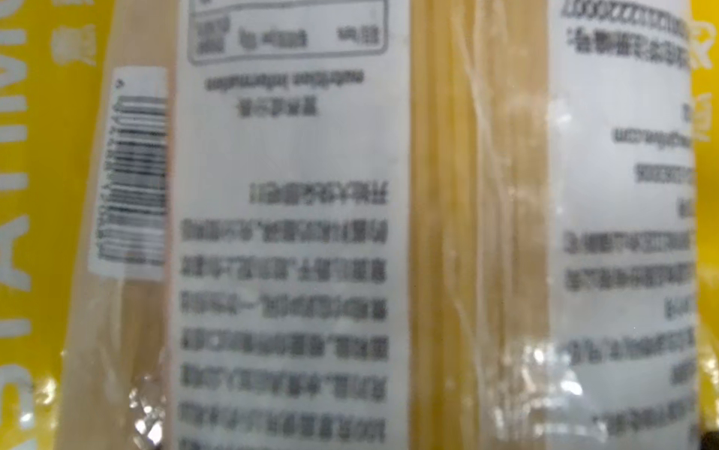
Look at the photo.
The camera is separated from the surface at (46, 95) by 12.3cm.
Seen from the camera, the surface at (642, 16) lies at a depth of 6.0cm.
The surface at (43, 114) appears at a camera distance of 12.3cm.
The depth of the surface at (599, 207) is 5.8cm.
